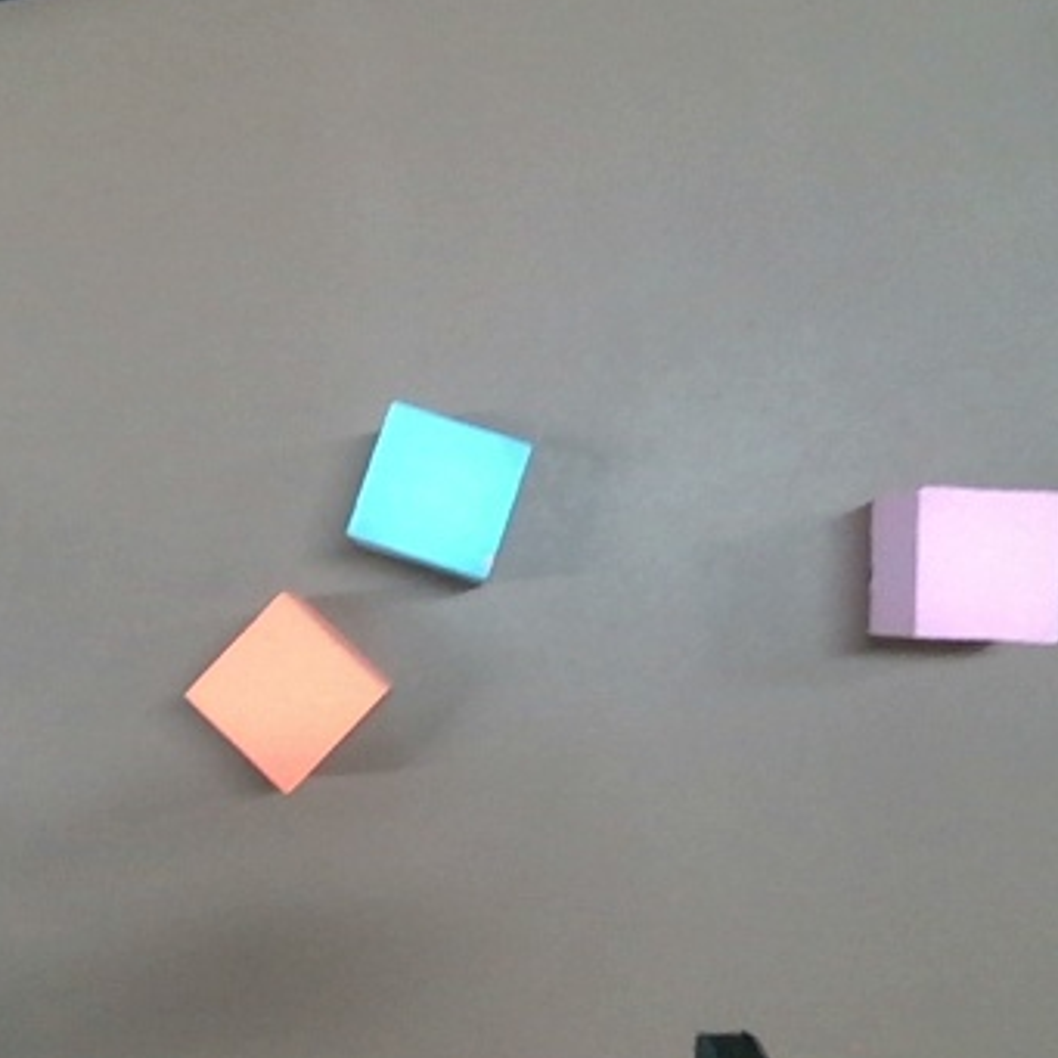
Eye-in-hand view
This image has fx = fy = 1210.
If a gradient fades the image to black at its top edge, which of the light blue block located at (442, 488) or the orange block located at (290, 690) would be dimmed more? The light blue block.
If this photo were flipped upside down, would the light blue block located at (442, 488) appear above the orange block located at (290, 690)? No.
